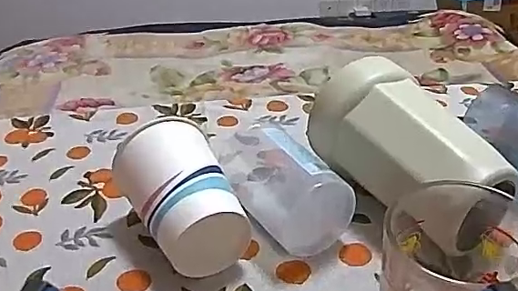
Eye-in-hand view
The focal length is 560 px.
Q: Which arrow key, left or right, moves a cursor on this image from the cream mug located at <404, 142> toward the white paper cup located at <181, 196>? Format: JSON
A: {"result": "left"}
Q: If this photo were mirrored left-to-right, would the cream mug located at <404, 142> then appear to the right of the white paper cup located at <181, 196>? Format: JSON
A: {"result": "no"}
